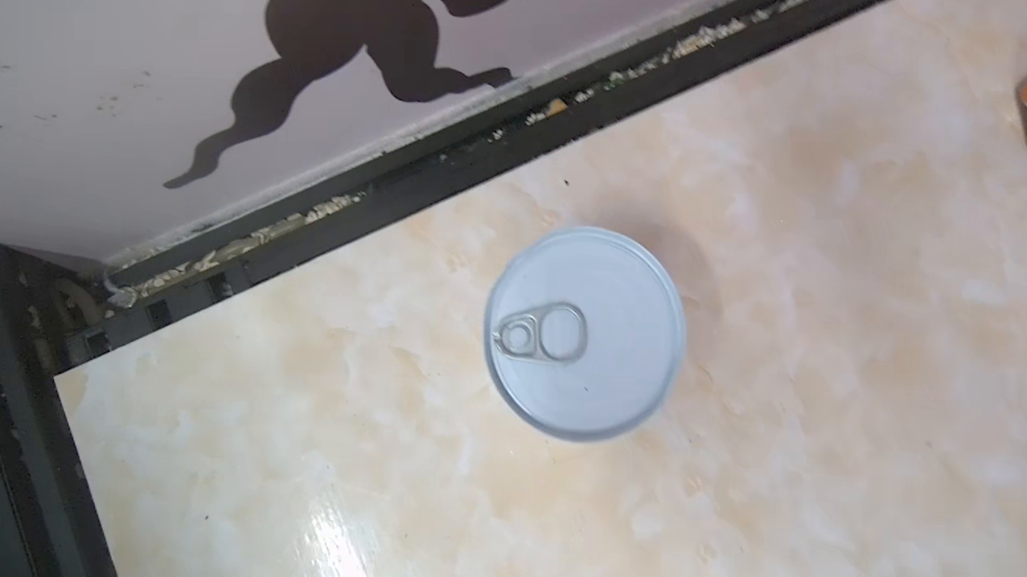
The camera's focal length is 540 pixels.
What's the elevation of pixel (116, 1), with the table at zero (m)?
0.08 m
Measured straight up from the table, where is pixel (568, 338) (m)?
0.06 m
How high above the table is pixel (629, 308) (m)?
0.06 m
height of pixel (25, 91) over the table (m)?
0.06 m
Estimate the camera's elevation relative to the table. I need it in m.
0.26 m
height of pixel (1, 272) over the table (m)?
0.00 m
